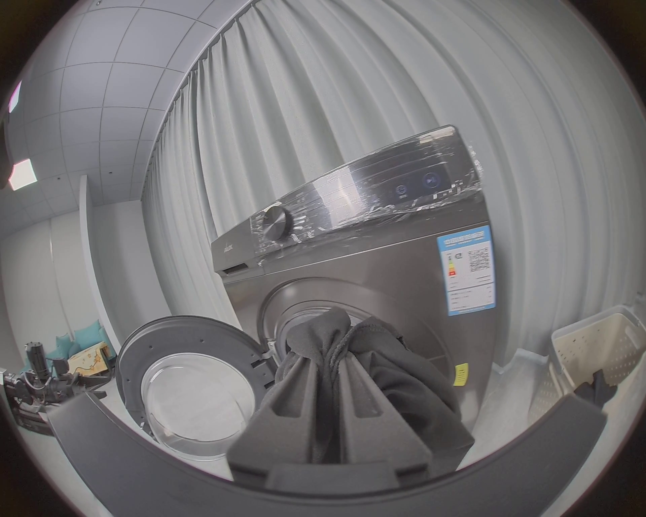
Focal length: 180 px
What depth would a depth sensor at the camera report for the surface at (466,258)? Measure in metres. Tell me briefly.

Maybe 0.175 metres.

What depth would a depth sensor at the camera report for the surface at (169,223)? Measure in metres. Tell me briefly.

Maybe 1.698 metres.

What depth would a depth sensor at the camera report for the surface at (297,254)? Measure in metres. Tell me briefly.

Maybe 0.291 metres.

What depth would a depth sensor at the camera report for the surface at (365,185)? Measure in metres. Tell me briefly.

Maybe 0.213 metres.

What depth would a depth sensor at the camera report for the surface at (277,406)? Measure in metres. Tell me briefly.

Maybe 0.050 metres.

